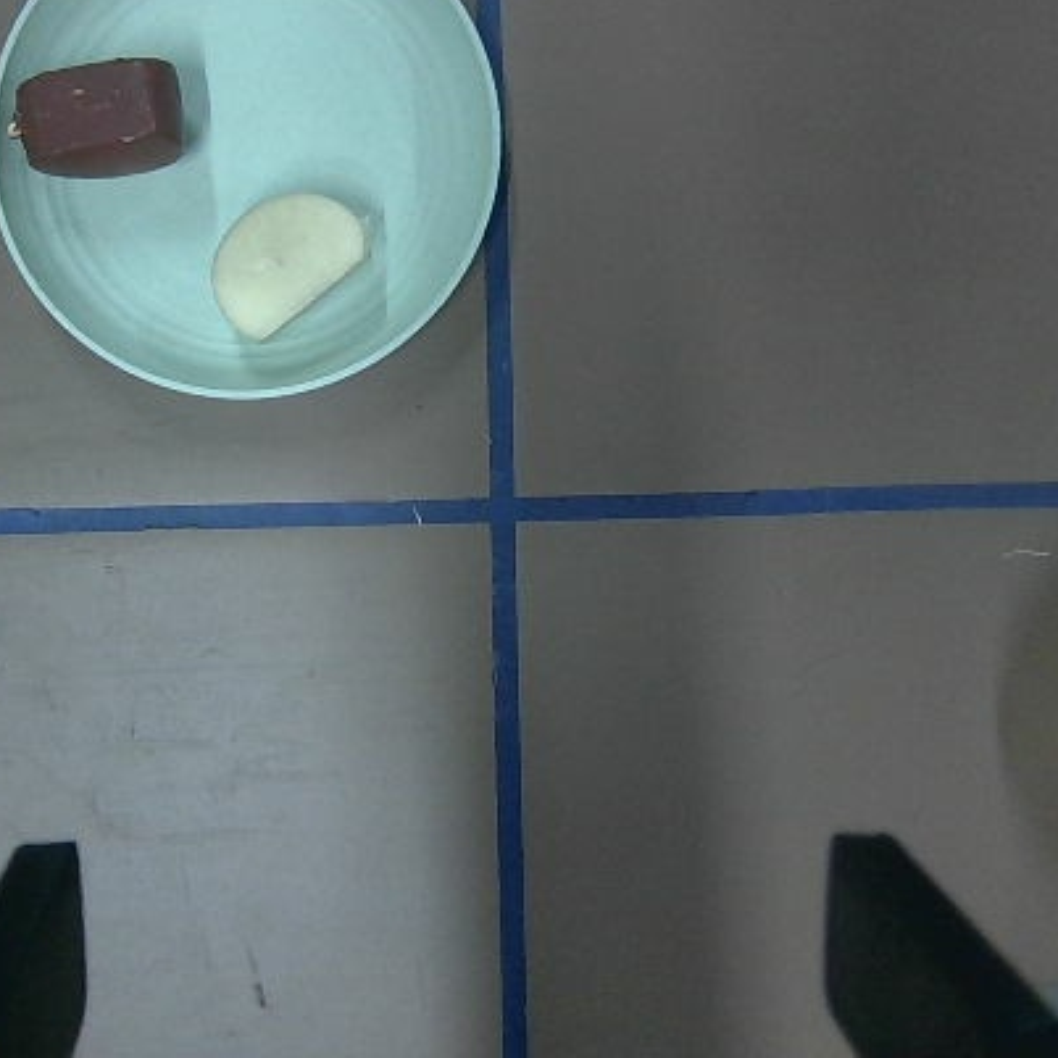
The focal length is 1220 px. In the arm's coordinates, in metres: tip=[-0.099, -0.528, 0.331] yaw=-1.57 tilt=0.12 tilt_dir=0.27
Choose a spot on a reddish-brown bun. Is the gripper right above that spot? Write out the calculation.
Reddish-brown bun: at (101, 117)
Where the gripper would land: (411, 582)
Error right in the picture ≈ -0.115 m
Error up in the picture ≈ 0.180 m
Picture right, in the arm's axes = (cos(yaw), sin(yaw)) = (cos(-1.57), sin(-1.57)) = (0.001, -1.000)
Picture up, in the arm's axes = (-sin(yaw), cos(yaw)) = (1.000, 0.001)
Move = error right × picture right + error up × picture up = -0.115 × (0.001, -1.000) + 0.180 × (1.000, 0.001) = (0.180, 0.115) m
Goal = tip + move = (-0.099, -0.528) + (0.180, 0.115) = (0.081, -0.413) m
Length of the move = √(0.180² + 0.115²) = 0.214 m
Lined up (within 0.02 m)? 0.214 ≥ 0.02, so no
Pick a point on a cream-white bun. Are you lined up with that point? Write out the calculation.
Cream-white bun: at (290, 267)
Where the gripper would land: (411, 582)
Error right in the picture ≈ -0.048 m
Error up in the picture ≈ 0.128 m
Picture right, in the arm's axes = (cos(yaw), sin(yaw)) = (cos(-1.57), sin(-1.57)) = (0.001, -1.000)
Picture up, in the arm's axes = (-sin(yaw), cos(yaw)) = (1.000, 0.001)
Move = error right × picture right + error up × picture up = -0.048 × (0.001, -1.000) + 0.128 × (1.000, 0.001) = (0.128, 0.048) m
Goal = tip + move = (-0.099, -0.528) + (0.128, 0.048) = (0.029, -0.480) m
Length of the move = √(0.128² + 0.048²) = 0.137 m
Lined up (within 0.02 m)? 0.137 ≥ 0.02, so no
